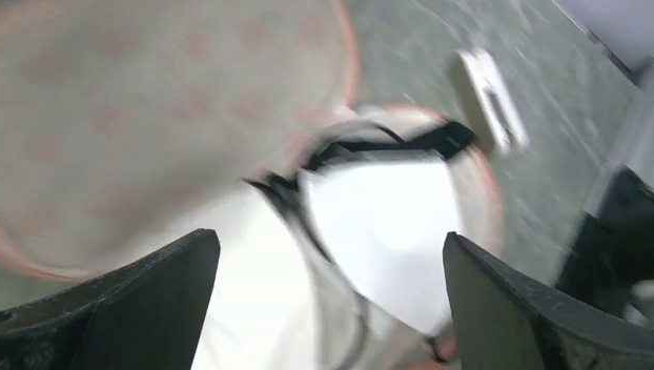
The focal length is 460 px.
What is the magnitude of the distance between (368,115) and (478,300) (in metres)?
0.289

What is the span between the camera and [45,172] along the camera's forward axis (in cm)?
30.4

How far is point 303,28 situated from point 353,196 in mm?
162

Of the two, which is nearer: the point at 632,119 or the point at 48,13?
the point at 48,13

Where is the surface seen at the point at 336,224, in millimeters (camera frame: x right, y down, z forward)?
(8, 28, 326)

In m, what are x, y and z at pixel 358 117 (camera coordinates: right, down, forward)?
(0.027, -0.058, 0.386)

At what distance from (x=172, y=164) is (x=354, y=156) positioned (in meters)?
0.134

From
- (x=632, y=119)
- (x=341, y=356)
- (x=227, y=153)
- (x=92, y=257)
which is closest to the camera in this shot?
(x=92, y=257)

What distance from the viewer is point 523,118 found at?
0.460m

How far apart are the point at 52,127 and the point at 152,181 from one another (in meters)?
0.074

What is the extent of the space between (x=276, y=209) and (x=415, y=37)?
9.45 inches

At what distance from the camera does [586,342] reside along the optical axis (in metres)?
0.062

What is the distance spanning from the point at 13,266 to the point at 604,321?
31.8 cm

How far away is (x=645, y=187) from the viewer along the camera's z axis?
47.8 cm

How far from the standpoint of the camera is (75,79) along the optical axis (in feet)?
1.073

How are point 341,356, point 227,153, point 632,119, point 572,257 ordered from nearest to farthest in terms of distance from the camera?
point 341,356
point 227,153
point 572,257
point 632,119

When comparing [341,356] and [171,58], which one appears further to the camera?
[171,58]

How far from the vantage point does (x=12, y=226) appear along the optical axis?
0.289 m

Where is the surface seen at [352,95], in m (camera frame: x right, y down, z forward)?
(0.023, -0.079, 0.400)

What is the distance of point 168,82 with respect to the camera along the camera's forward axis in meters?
0.348

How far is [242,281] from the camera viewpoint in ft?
1.002

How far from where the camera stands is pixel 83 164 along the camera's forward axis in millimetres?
313
